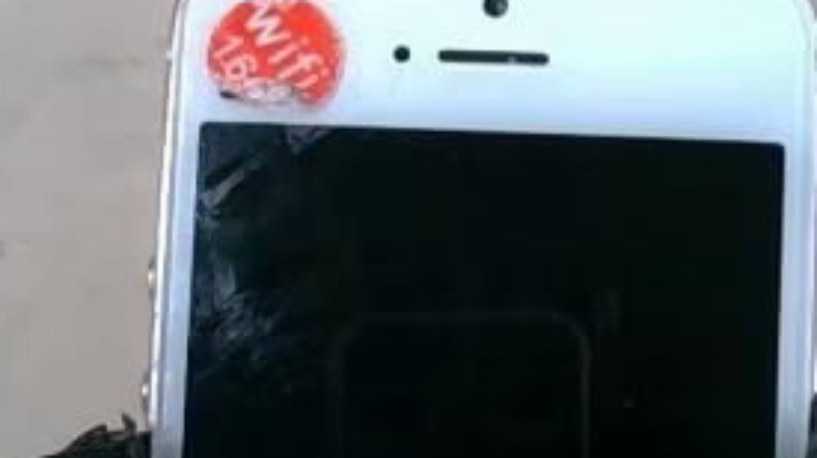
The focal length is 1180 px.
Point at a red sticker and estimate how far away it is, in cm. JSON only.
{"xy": [274, 49], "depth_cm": 9.8}
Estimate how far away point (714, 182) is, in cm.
9.6
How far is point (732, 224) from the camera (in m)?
0.096
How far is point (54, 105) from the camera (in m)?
0.107
